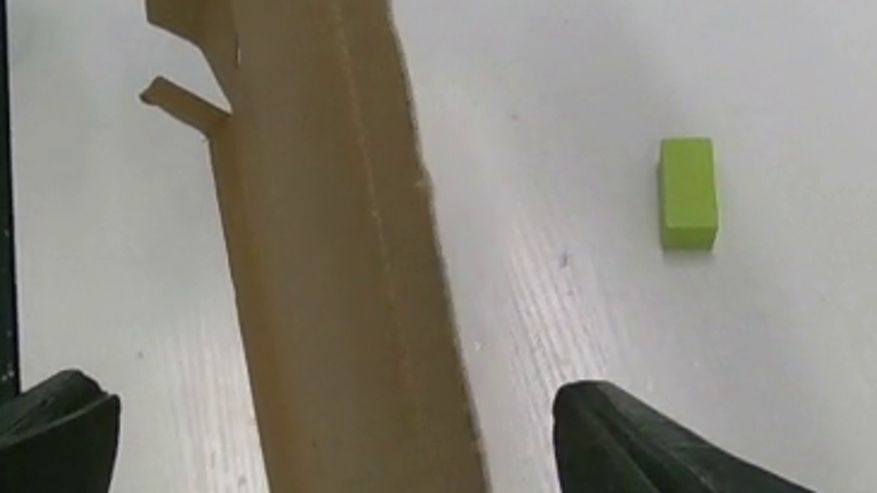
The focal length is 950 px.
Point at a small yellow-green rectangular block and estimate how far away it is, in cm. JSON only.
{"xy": [688, 186], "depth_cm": 45.9}
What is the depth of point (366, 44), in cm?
15.4
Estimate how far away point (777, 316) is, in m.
0.45
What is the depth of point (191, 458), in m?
0.48
